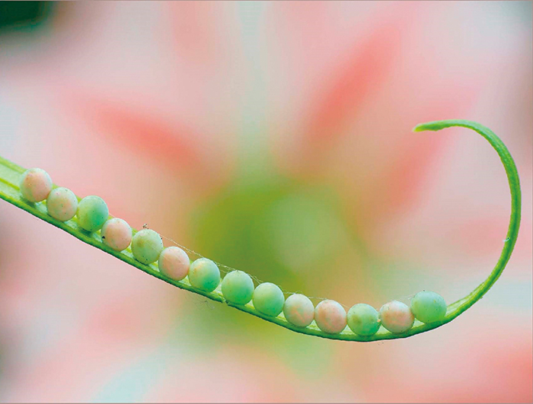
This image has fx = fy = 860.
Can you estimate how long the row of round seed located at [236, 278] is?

2.5 centimetres.

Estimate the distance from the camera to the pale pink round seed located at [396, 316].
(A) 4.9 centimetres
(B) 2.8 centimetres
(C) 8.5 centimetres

A

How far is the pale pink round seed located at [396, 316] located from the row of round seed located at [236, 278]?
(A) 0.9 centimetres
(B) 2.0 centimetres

A

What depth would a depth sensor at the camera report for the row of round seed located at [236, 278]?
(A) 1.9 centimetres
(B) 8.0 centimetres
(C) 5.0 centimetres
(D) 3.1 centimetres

C

